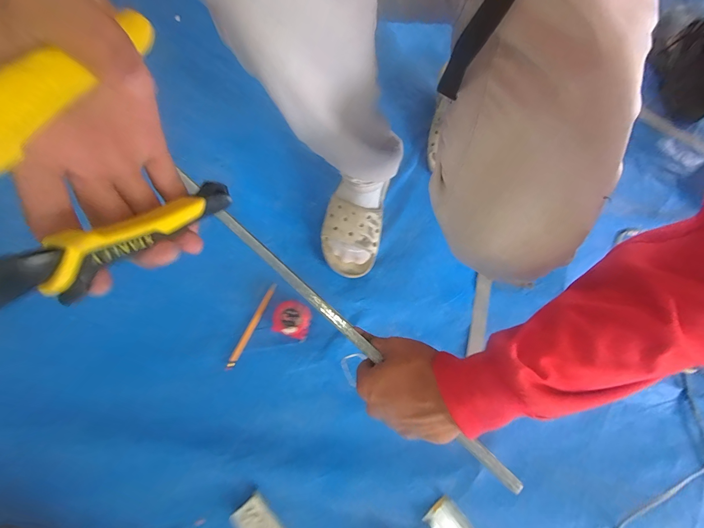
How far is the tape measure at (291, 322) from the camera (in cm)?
57.4
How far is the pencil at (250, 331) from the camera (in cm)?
58.7
